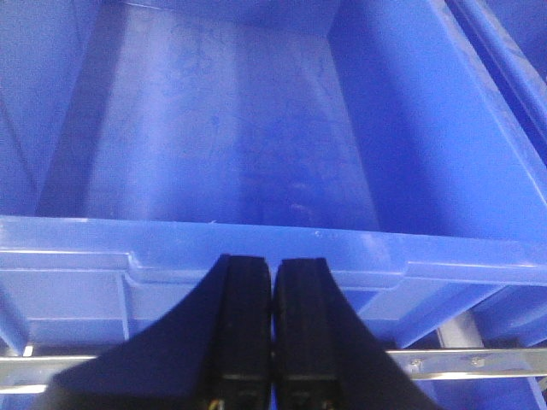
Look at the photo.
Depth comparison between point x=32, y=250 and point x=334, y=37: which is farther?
point x=334, y=37
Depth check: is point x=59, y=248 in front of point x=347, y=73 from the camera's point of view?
yes
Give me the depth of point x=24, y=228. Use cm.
~16.4 cm
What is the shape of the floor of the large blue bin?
Roughly rectangular
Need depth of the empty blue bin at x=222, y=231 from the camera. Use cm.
~18.2 cm
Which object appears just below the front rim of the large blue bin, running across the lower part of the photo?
A silver metal rail runs across the photo just below the front rim of the blue bin.
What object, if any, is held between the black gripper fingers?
Nothing
